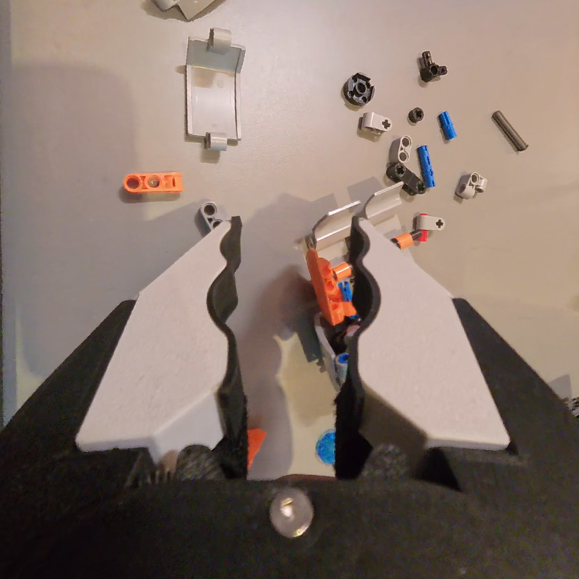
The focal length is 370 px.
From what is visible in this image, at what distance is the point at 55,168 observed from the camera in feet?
0.479

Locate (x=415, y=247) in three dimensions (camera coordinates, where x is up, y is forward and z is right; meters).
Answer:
(0.026, 0.210, 0.072)

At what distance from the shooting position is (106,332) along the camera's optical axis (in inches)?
3.31

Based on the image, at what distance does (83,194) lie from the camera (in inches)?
5.93

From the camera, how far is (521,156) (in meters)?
0.231

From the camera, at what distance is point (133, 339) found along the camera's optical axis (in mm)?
82

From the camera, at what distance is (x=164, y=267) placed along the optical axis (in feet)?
0.541

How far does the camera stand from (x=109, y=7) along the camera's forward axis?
145 mm

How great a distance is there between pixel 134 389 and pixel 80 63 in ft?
0.474

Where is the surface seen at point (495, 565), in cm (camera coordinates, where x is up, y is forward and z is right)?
(-3.3, 4.8, 2.5)

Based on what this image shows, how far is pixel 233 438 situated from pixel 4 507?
128 mm

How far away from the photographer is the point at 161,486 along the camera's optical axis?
0.055 meters

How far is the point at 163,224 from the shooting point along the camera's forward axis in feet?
0.534

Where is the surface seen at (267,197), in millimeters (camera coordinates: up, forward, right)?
(47, 177, -11)
